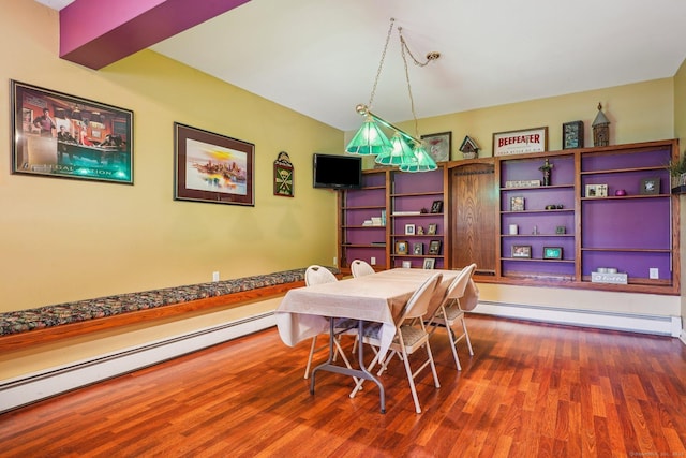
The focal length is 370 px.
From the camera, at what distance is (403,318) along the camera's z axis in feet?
7.95

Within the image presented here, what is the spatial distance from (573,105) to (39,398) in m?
6.15

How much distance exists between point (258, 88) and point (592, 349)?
459cm

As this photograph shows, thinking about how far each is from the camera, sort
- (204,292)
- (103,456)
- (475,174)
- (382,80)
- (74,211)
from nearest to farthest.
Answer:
(103,456) < (74,211) < (204,292) < (382,80) < (475,174)

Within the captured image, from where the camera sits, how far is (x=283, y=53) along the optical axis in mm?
3572

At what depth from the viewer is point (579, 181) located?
4.50 m

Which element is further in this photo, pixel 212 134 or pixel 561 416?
pixel 212 134

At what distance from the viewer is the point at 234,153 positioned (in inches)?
170

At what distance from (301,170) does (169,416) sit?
12.3ft

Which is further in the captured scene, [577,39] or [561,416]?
[577,39]

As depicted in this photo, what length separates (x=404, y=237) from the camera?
19.3 ft

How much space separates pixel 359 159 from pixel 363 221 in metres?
1.06

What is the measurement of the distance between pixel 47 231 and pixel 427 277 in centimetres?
314

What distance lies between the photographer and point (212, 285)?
12.5 ft

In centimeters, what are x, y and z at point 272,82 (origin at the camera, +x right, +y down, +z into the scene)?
(-81, -170, 427)

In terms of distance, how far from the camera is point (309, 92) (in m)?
4.62

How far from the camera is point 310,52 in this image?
3549 mm

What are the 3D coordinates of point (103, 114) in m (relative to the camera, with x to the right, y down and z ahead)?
(-2.02, -0.97, 3.11)

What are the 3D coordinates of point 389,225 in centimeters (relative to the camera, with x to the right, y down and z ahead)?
(73, -5, 574)

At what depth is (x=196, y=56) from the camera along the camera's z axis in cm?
360

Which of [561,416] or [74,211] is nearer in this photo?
[561,416]

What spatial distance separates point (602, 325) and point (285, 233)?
4.12 m

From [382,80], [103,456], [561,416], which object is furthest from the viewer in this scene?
[382,80]
